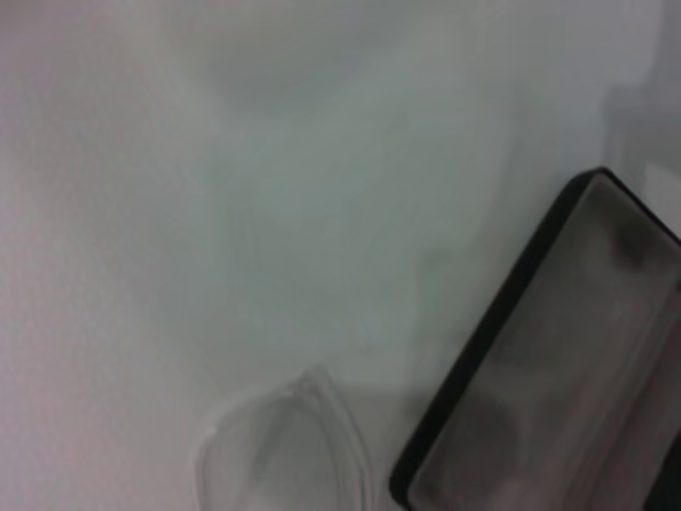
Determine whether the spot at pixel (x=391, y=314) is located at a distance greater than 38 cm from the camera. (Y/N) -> N.
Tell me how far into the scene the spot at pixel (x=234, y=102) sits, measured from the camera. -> The camera is separated from the spot at pixel (x=234, y=102) by 23.4 cm.
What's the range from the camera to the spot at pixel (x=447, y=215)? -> In camera coordinates, the spot at pixel (x=447, y=215) has a depth of 26.3 cm.
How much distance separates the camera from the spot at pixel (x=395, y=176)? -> The camera depth at the spot at pixel (x=395, y=176) is 25.5 cm.
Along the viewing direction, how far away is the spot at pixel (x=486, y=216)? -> Along the camera's viewing axis, the spot at pixel (x=486, y=216) is 27.0 cm out.
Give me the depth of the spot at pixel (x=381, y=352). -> Along the camera's viewing axis, the spot at pixel (x=381, y=352) is 24.3 cm out.
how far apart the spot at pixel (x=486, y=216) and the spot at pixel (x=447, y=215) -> The real-world distance between the spot at pixel (x=486, y=216) and the spot at pixel (x=447, y=215) is approximately 1.9 cm.
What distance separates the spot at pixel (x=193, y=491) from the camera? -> Measured from the camera, the spot at pixel (x=193, y=491) is 21.2 cm away.
